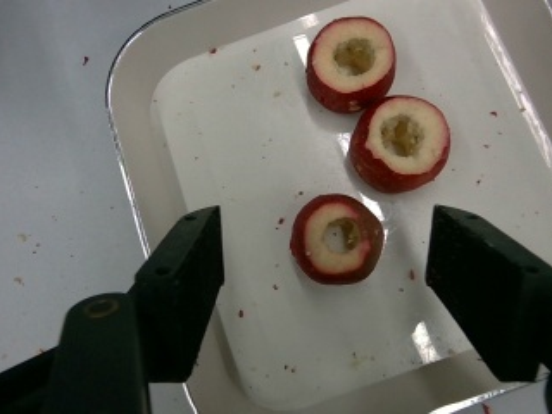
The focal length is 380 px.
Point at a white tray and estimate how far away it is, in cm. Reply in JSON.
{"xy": [244, 144], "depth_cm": 13.8}
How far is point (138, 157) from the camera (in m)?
0.13
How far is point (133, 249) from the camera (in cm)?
13.8
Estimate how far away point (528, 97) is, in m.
0.13
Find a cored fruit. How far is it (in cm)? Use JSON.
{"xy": [337, 237], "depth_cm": 11.9}
